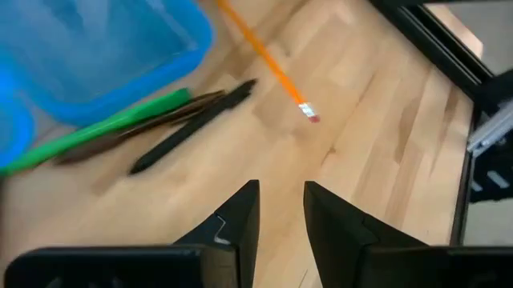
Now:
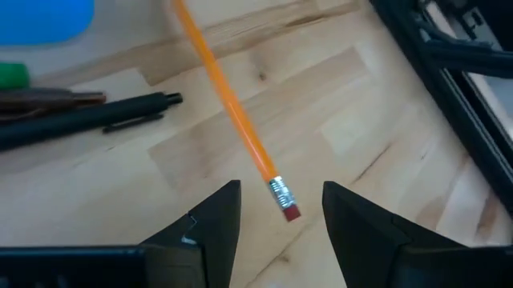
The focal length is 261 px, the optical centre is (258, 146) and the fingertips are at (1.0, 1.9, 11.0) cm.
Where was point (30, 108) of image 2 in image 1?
[200, 107]
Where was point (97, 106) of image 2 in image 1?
[223, 96]
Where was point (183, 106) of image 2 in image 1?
[257, 84]
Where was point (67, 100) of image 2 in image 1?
[212, 98]
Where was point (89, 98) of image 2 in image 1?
[219, 95]
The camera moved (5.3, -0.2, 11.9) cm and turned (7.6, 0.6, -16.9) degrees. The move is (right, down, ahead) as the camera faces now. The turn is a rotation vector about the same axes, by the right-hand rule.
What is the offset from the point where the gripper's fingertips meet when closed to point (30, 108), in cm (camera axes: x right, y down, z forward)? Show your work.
In image 1: (200, 107)
Lens distortion: small
With the camera's turn undone = (200, 107) rotated by (-7.6, -0.6, 16.9) degrees = (207, 126)
Shift in x = 207 − 30 = 177 px
Pixels from centre = 207 − 258 = -51 px
Depth = (focal length × move right − pixels from centre × move ahead) / shift = (261 × 5.3 − (-51) × 11.9) / 177 = (1383.3 − (-606.9)) / 177 = 1990.2 / 177 = 11.2 cm
Right of the camera ≈ -10.0 cm
Down from the camera ≈ -1.7 cm
Offset = (right, down, depth) − fingertips = (-10.0, -1.7, 11.2) − (1.0, 1.9, 11.0) = (-11.0, -3.6, 0.2) cm
Would closing now pinch that exact spot? no
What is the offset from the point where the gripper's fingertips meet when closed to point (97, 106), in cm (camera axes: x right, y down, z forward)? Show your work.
In image 1: (223, 96)
Lens distortion: small
With the camera's turn undone = (223, 96) rotated by (-7.6, -0.6, 16.9) degrees = (232, 122)
Shift in x = 232 − 97 = 135 px
Pixels from centre = 232 − 258 = -26 px
Depth = (focal length × move right − pixels from centre × move ahead) / shift = (261 × 5.3 − (-26) × 11.9) / 135 = (1383.3 − (-309.4)) / 135 = 1692.7 / 135 = 12.5 cm
Right of the camera = (x − centre x) × depth / focal length = (97 − 258) × 12.5 / 261 = -7.7 cm
Down from the camera = (y − centre y) × depth / focal length = (106 − 146) × 12.5 / 261 = -1.9 cm
Offset = (right, down, depth) − fingertips = (-7.7, -1.9, 12.5) − (1.0, 1.9, 11.0) = (-8.7, -3.8, 1.5) cm
Would closing now pinch that exact spot? no
